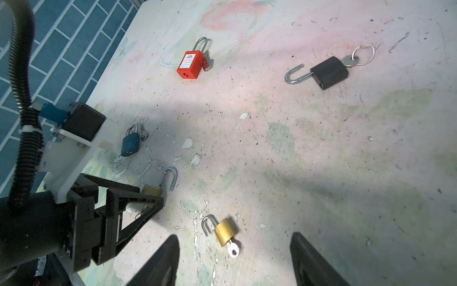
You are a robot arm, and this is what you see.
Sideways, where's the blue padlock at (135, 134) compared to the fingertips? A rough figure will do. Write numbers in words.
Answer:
Nineteen centimetres left.
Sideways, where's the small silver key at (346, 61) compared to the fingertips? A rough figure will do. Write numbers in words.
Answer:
Fourteen centimetres right.
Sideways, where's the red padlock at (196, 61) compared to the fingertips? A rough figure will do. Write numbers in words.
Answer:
Six centimetres left.
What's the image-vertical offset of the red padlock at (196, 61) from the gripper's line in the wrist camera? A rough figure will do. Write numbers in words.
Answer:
Nine centimetres up.
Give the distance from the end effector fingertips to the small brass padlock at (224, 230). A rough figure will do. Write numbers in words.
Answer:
Nine centimetres.
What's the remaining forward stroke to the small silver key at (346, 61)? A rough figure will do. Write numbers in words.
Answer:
Fifteen centimetres.
